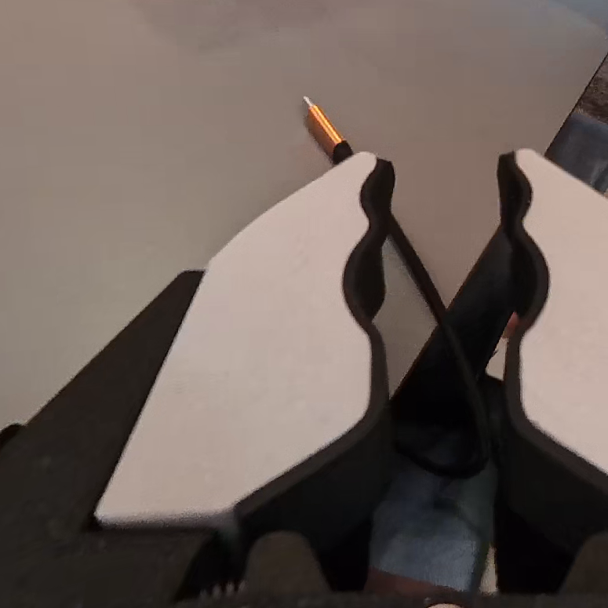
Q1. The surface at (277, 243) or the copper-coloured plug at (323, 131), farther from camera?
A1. The copper-coloured plug at (323, 131)

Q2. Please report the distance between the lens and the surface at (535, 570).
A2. 0.199 m

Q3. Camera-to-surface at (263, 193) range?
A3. 0.241 m

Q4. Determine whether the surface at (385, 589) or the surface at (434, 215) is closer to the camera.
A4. The surface at (385, 589)

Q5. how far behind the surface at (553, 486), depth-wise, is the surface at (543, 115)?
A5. 0.209 m

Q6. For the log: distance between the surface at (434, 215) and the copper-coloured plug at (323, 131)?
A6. 0.054 m

